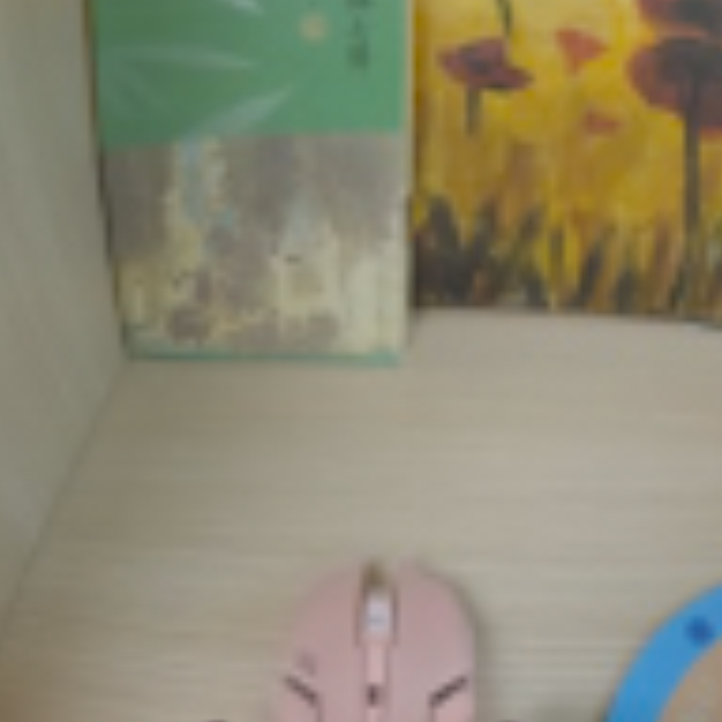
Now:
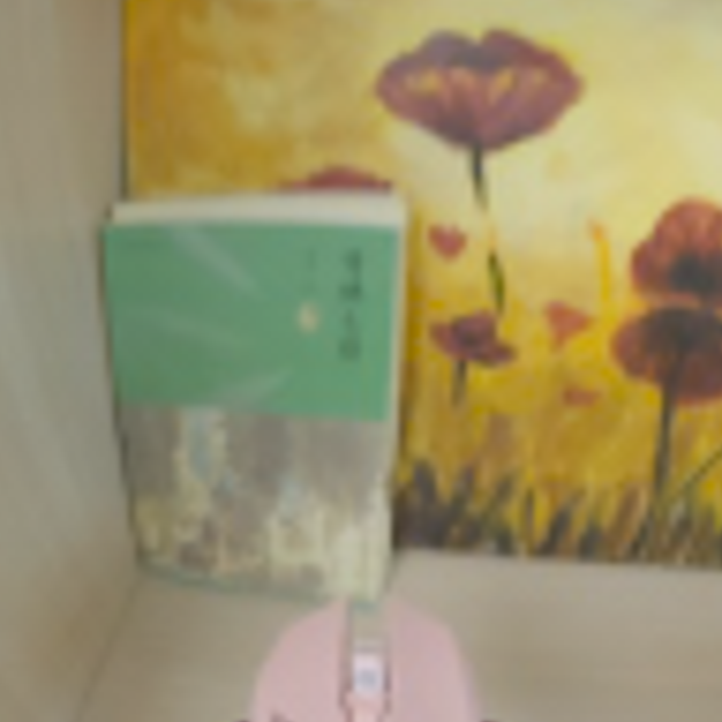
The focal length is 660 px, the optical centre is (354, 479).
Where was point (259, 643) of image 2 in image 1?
[267, 404]
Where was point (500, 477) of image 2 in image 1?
[523, 214]
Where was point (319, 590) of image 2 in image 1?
[333, 345]
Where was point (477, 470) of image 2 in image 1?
[498, 206]
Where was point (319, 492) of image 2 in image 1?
[330, 219]
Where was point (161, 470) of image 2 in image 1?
[149, 221]
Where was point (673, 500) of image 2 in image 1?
[708, 240]
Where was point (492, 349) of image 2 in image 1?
[505, 76]
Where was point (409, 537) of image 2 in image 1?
[429, 289]
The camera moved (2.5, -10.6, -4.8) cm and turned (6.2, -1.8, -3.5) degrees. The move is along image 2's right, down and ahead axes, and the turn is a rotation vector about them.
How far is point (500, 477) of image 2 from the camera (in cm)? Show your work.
In image 1: (523, 214)
Lens distortion: too large to triangulate
Depth ≈ 40.7 cm
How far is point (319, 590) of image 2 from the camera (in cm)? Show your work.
In image 1: (333, 345)
Lens distortion: small
Without the rotation = (333, 345) rotated by (-6.2, 1.8, 3.5) degrees = (360, 418)
Parallax in y = 418 - 590 = -172 px
Pixels from centre = 418 - 479 = -61 px
Depth = (focal length · move down - pixels from centre · move ahead) / parallax = (660 · (-10.6) - (-61) · (-4.8)) / (-172) = (-6996 - 292.8) / (-172) = -7288.8 / (-172) = 42.4 cm
